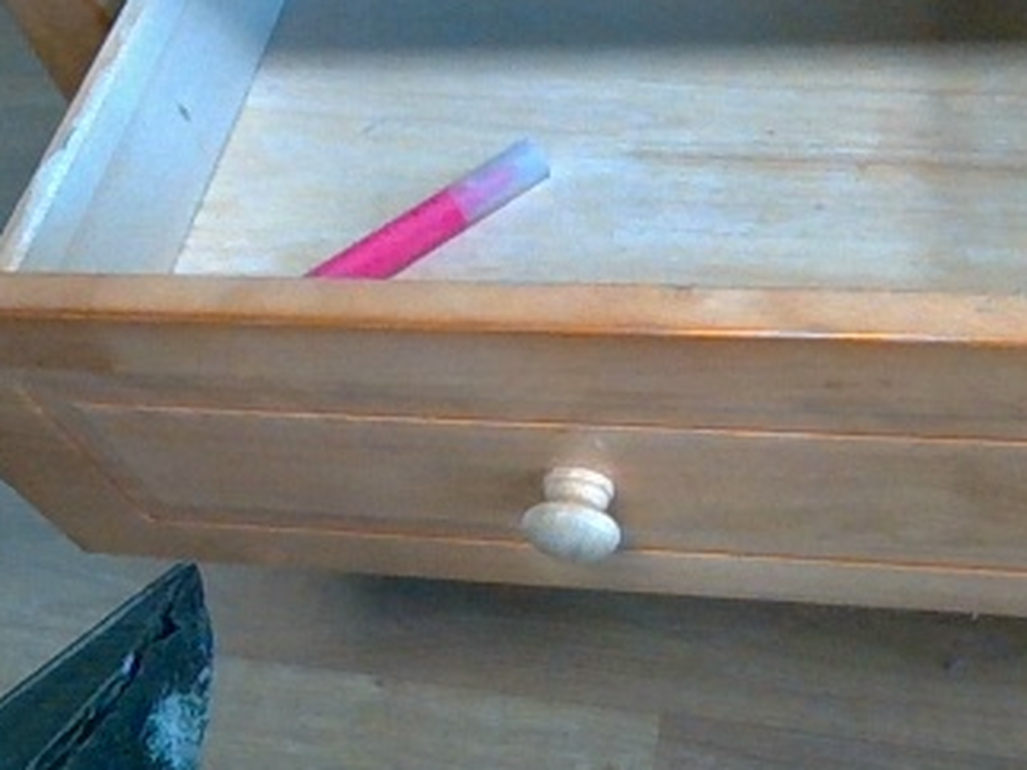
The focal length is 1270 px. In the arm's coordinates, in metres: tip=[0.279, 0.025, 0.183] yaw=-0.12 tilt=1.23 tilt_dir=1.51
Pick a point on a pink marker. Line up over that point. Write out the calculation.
Pink marker: pixel (424, 214)
Spot straight below the gripper: below the image
Gap right in the image ≈ -0.104 m
Gap up in the image ≈ 0.259 m
Image right, in the arm's axes = (cos(yaw), sin(yaw)) = (cos(-0.12), sin(-0.12)) = (0.993, -0.120)
Image up, in the arm's axes = (-sin(yaw), cos(yaw)) = (0.120, 0.993)
Move = gap right * image right + gap up * image up = -0.104 * (0.993, -0.120) + 0.259 * (0.120, 0.993) = (-0.072, 0.270) m
Goal = tip + move = (0.279, 0.025) + (-0.072, 0.270) = (0.207, 0.295) m
Distance to move = sqrt((-0.072)^2 + 0.270^2) = 0.279 m
Lined up before the move (within 0.02 m)? 0.279 >= 0.02, so no
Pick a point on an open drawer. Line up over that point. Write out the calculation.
Open drawer: pixel (856, 459)
Spot straight below the gripper: below the image
Gap right in the image ≈ 0.026 m
Gap up in the image ≈ 0.125 m
Image right, in the arm's axes = (cos(yaw), sin(yaw)) = (cos(-0.12), sin(-0.12)) = (0.993, -0.120)
Image up, in the arm's axes = (-sin(yaw), cos(yaw)) = (0.120, 0.993)
Move = gap right * image right + gap up * image up = 0.026 * (0.993, -0.120) + 0.125 * (0.120, 0.993) = (0.041, 0.121) m
Goal = tip + move = (0.279, 0.025) + (0.041, 0.121) = (0.320, 0.146) m
Distance to move = sqrt(0.041^2 + 0.121^2) = 0.128 m
Lined up before the move (within 0.02 m)? 0.128 >= 0.02, so no
